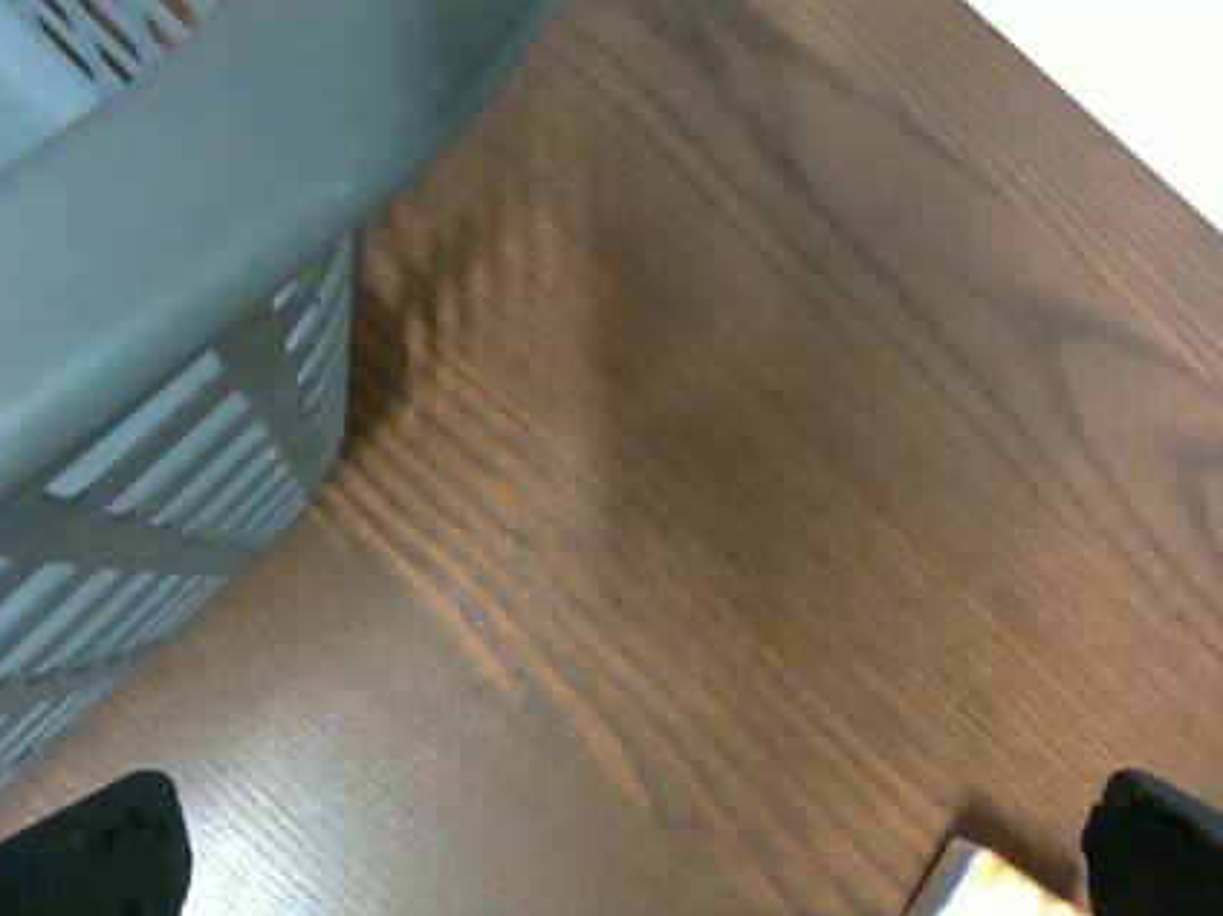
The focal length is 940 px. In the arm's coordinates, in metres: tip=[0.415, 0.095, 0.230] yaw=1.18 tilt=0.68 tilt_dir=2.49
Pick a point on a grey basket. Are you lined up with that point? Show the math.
Grey basket: at (27, 247)
Going straight down, the gripper lands at: (483, 725)
Gap right in the picture: about -0.055 m
Gap up in the picture: about 0.050 m
Picture right, in the arm's axes = (cos(yaw), sin(yaw)) = (cos(1.18), sin(1.18)) = (0.381, 0.925)
Picture up, in the arm's axes = (-sin(yaw), cos(yaw)) = (-0.925, 0.381)
Move = gap right * picture right + gap up * picture up = -0.055 * (0.381, 0.925) + 0.050 * (-0.925, 0.381) = (-0.067, -0.032) m
Goal = tip + move = (0.415, 0.095) + (-0.067, -0.032) = (0.348, 0.063) m
Length of the move = sqrt((-0.067)^2 + (-0.032)^2) = 0.074 m
Lined up (within 0.02 m)? 0.074 >= 0.02, so no
